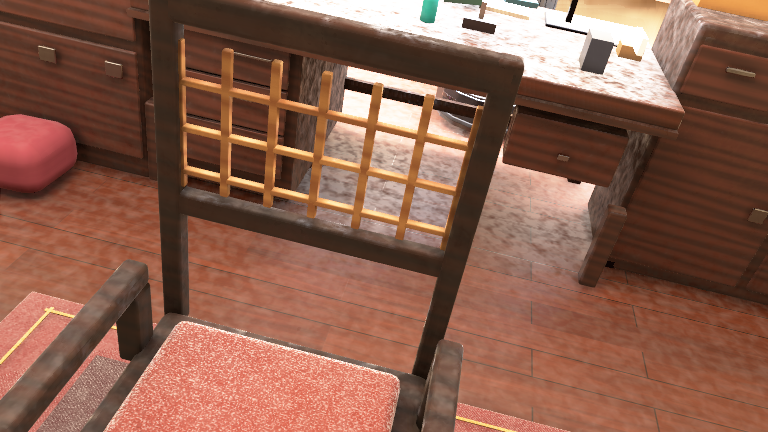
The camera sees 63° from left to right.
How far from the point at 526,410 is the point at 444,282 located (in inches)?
38.56

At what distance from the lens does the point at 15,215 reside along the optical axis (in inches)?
92.65

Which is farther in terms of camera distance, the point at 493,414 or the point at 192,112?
the point at 192,112

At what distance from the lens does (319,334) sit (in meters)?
2.104

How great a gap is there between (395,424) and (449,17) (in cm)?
180.4

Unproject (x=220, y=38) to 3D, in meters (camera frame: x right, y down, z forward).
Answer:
(-0.586, -0.636, 2.263)

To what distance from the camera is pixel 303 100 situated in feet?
8.011

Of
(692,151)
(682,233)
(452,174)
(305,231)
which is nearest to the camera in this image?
(305,231)

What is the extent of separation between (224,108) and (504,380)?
1.384 metres

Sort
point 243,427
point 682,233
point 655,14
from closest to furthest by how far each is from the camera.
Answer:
1. point 243,427
2. point 682,233
3. point 655,14

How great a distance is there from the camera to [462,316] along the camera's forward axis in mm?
2289

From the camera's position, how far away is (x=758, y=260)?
99.50 inches

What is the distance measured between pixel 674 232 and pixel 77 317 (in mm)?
2222

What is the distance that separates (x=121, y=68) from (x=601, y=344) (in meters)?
2.053

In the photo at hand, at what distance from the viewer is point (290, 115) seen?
2404 millimetres

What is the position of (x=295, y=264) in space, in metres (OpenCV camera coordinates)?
(-0.333, 0.183, 2.378)

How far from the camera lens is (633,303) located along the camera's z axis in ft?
8.242

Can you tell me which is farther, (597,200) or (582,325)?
(597,200)

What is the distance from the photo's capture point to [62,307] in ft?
6.555

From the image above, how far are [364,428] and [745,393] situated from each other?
167.9cm

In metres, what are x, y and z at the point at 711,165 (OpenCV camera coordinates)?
(1.216, -0.188, 2.346)

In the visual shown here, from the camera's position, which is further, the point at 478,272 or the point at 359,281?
the point at 478,272

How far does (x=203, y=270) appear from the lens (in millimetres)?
2270
